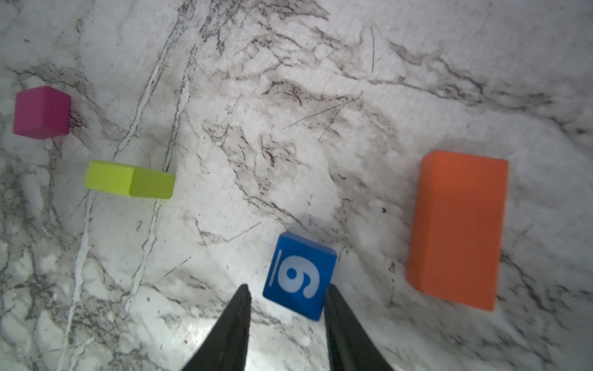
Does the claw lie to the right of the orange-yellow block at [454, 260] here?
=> no
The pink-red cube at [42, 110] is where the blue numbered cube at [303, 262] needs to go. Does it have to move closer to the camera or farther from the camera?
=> farther
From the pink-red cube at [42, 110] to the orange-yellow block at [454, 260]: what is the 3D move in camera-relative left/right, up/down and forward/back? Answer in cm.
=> 24.4 cm to the right; 7.8 cm down; 5.7 cm back
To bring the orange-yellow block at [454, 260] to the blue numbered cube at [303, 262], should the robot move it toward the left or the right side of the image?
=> left
